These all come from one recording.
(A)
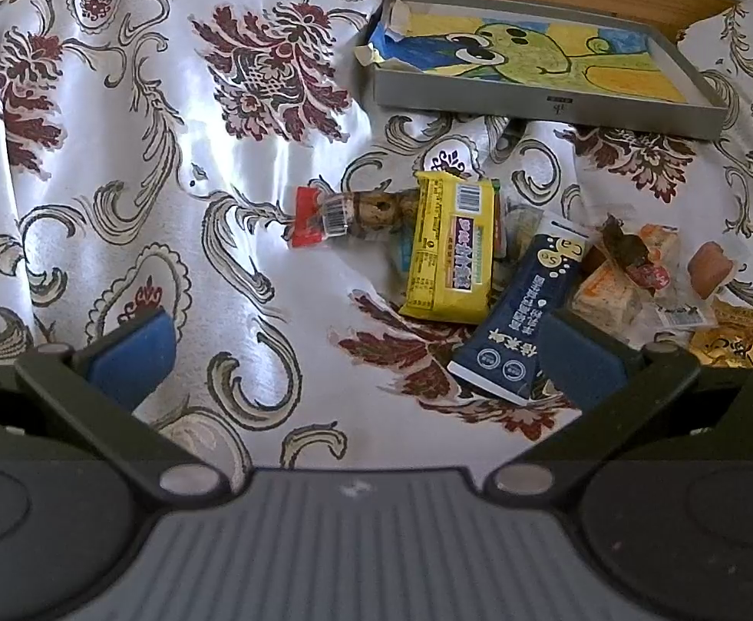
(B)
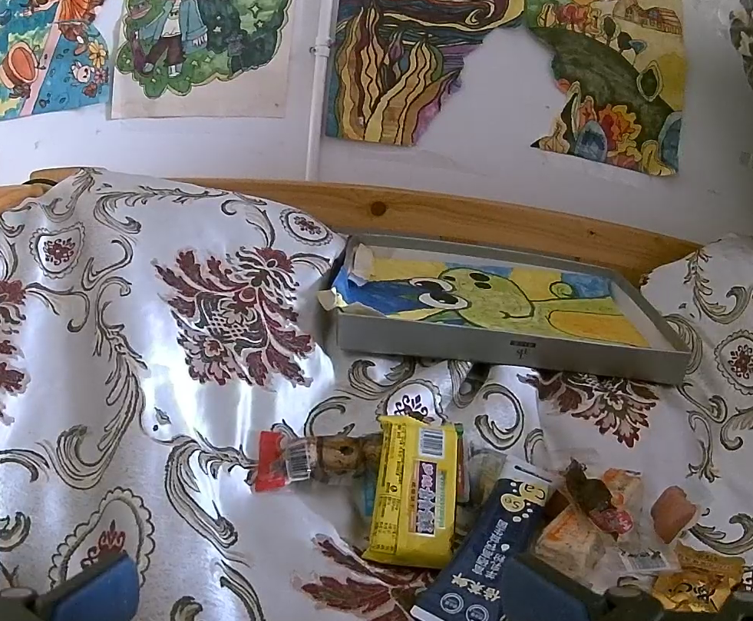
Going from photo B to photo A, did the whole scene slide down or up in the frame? up
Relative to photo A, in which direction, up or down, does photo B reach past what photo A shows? up
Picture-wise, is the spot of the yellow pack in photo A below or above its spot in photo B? above
